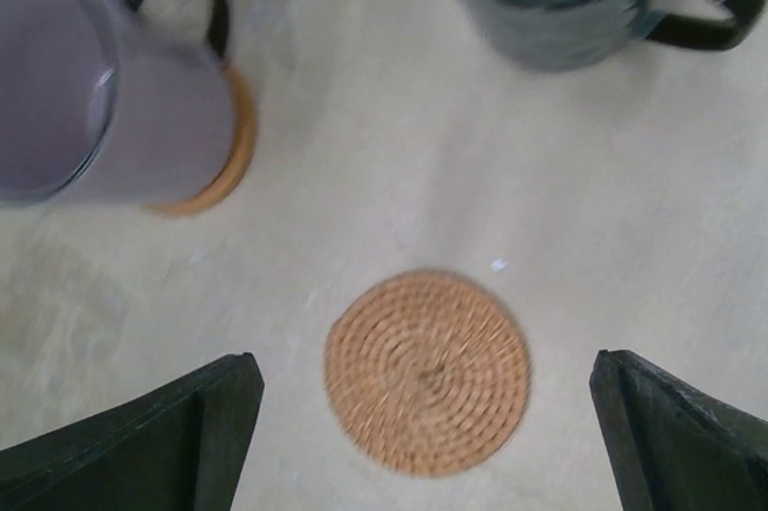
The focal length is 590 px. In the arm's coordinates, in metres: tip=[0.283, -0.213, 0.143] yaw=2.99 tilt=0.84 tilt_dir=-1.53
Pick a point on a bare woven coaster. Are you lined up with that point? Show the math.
Bare woven coaster: at (428, 355)
Spot straight below the gripper: (497, 317)
Offset right in the image ≈ -0.033 m
Offset up in the image ≈ -0.019 m
Image right, in the arm's axes = (cos(yaw), sin(yaw)) = (cos(2.99), sin(2.99)) = (-0.989, 0.151)
Image up, in the arm's axes = (-sin(yaw), cos(yaw)) = (-0.151, -0.989)
Move = offset right × image right + offset up × image up = -0.033 × (-0.989, 0.151) + (-0.019) × (-0.151, -0.989) = (0.036, 0.014) m
New position = tip + move = (0.283, -0.213) + (0.036, 0.014) = (0.319, -0.199) m
Distance to move = √(0.036² + 0.014²) = 0.039 m
Lined up (within 0.02 m)? 0.039 ≥ 0.02, so no
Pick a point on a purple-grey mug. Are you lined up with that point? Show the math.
Purple-grey mug: at (72, 105)
Spot straight below the gripper: (497, 317)
Offset right in the image ≈ -0.191 m
Offset up in the image ≈ 0.096 m
Image right, in the arm's axes = (cos(yaw), sin(yaw)) = (cos(2.99), sin(2.99)) = (-0.989, 0.151)
Image up, in the arm's axes = (-sin(yaw), cos(yaw)) = (-0.151, -0.989)
Move = offset right × image right + offset up × image up = -0.191 × (-0.989, 0.151) + 0.096 × (-0.151, -0.989) = (0.174, -0.124) m
New position = tip + move = (0.283, -0.213) + (0.174, -0.124) = (0.457, -0.337) m
Distance to move = √(0.174² + (-0.124)²) = 0.214 m
Lined up (within 0.02 m)? 0.214 ≥ 0.02, so no
